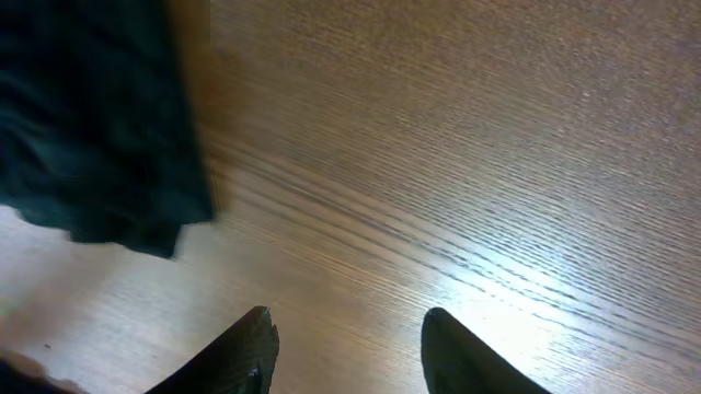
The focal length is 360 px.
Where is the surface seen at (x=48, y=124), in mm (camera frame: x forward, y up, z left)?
(205, 42, 174)

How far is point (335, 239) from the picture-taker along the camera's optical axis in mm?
219

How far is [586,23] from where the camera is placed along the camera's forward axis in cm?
14.7

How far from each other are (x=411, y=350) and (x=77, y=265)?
270mm

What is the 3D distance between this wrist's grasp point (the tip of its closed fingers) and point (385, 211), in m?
0.114

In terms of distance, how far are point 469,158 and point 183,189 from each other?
6.70 inches

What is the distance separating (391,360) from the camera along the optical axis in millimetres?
251

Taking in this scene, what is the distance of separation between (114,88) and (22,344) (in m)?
0.326

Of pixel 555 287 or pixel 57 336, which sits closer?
pixel 555 287

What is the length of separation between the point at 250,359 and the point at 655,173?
19.3 centimetres

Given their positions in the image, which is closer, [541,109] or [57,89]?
[541,109]

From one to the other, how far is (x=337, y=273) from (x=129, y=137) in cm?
15.0

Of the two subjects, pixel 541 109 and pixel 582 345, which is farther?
pixel 582 345

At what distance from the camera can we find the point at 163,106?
0.200 m

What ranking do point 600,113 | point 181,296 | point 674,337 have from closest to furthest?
point 600,113
point 674,337
point 181,296

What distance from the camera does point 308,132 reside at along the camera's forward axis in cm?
19.4

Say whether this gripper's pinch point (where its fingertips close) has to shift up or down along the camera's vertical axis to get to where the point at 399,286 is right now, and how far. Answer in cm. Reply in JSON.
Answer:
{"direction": "down", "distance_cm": 2.2}

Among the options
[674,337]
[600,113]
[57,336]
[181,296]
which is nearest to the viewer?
[600,113]

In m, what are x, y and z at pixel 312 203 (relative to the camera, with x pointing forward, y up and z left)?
(0.212, -0.004, 0.021)

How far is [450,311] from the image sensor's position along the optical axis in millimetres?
223

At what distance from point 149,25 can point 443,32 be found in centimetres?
14.9

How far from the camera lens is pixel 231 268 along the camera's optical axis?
24.8cm

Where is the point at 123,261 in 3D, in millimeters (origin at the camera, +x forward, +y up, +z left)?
(270, -50, 172)

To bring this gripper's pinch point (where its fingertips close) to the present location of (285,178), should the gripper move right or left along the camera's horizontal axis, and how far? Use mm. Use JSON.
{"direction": "left", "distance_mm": 36}

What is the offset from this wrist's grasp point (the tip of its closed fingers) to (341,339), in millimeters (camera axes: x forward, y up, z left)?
(158, -68, 4)

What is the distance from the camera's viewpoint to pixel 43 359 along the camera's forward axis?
0.358 m

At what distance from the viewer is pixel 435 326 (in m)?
0.084
